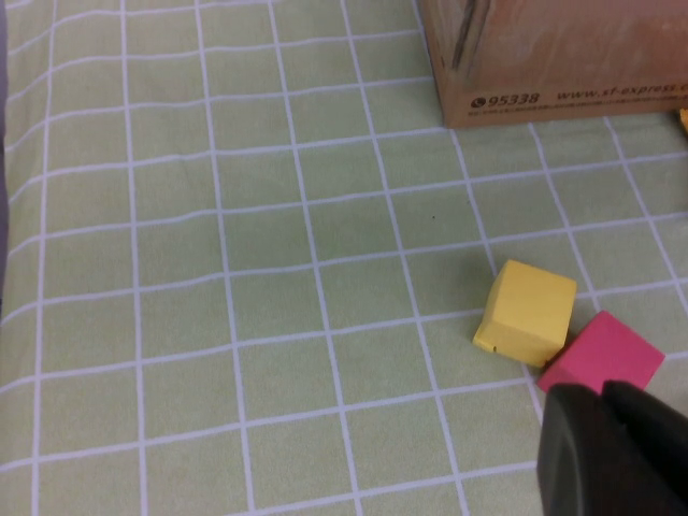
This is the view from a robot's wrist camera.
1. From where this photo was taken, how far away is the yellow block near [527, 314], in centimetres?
31.9
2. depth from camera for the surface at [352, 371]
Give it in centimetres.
34.3
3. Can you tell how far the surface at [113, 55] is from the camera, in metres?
0.434
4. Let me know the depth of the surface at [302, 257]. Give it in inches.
14.6
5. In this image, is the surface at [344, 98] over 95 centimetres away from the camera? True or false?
False
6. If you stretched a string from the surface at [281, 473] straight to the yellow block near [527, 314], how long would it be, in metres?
0.144
